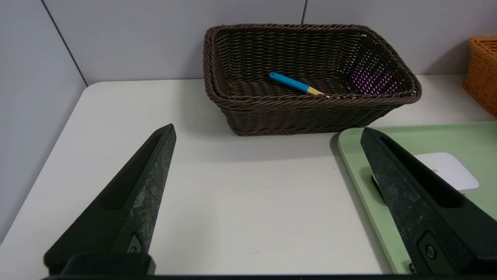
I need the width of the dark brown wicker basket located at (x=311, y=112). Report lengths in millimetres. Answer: 189 millimetres
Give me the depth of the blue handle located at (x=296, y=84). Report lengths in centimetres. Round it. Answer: The blue handle located at (x=296, y=84) sits about 45 centimetres away.
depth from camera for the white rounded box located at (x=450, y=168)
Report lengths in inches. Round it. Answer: The camera is 13 inches from the white rounded box located at (x=450, y=168).
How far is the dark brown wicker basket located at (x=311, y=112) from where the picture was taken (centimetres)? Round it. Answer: It's about 34 centimetres away.
